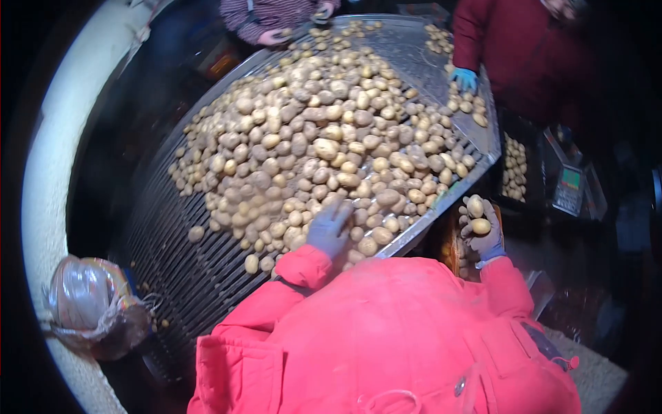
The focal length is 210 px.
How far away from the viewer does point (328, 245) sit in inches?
17.50

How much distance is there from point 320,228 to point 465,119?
596mm

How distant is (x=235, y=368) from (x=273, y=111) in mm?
518

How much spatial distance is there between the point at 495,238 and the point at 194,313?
102.9 cm

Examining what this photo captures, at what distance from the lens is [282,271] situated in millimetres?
385

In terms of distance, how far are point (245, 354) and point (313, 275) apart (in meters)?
0.238

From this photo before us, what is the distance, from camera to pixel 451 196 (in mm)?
503

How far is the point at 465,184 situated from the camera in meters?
0.510

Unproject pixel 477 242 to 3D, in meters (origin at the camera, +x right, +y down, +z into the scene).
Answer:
(0.318, 0.058, 0.437)

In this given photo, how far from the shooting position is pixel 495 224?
0.401 meters

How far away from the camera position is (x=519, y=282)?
0.321m

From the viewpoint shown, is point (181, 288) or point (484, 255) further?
point (181, 288)

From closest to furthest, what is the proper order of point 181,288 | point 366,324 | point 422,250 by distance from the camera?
1. point 366,324
2. point 181,288
3. point 422,250

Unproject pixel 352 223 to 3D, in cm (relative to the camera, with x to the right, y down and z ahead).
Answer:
(1.9, 1.2, 54.6)

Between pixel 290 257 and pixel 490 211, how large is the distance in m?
0.455

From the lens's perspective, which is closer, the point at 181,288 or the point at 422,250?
the point at 181,288

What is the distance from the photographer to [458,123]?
0.581 m

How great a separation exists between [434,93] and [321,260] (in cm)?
66.5

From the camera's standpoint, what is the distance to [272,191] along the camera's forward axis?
0.537m

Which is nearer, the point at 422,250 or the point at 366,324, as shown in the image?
the point at 366,324

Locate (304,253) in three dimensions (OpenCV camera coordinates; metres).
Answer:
(-0.083, 0.072, 0.431)

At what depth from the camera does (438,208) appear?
0.500 meters

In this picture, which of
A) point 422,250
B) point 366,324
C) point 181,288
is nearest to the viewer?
point 366,324
